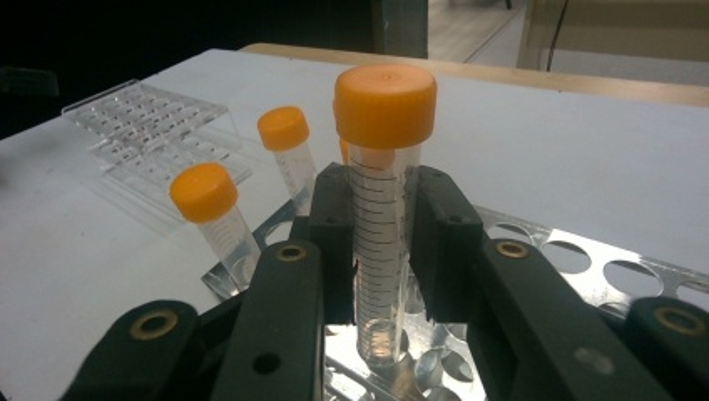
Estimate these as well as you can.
Comparing the smooth matt orange plastic cap at pixel column 203, row 187 with the orange screw cap at pixel column 285, row 129, the object at greater depth is the orange screw cap.
Edge to edge, the smooth matt orange plastic cap at pixel column 203, row 187 spans 20 millimeters.
Taking depth into account, the orange screw cap at pixel column 285, row 129 and the smooth matt orange plastic cap at pixel column 203, row 187 are 45 millimeters apart.
For the orange screw cap at pixel column 285, row 129, the width is 20 millimeters.
